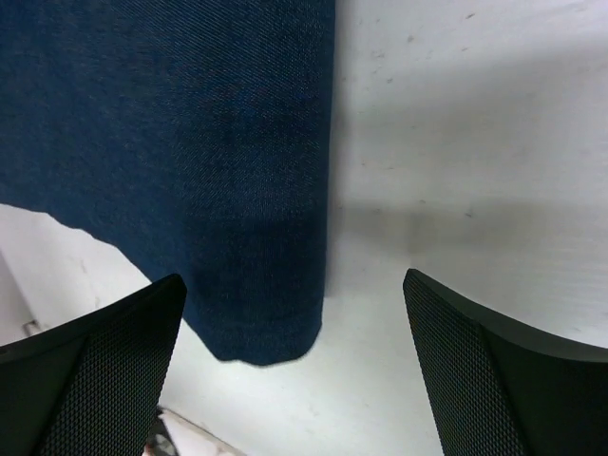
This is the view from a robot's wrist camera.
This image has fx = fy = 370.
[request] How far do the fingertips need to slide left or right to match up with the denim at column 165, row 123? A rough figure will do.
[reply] It's 0.05 m to the left.
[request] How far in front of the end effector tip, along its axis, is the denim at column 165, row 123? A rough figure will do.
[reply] Approximately 0.04 m.
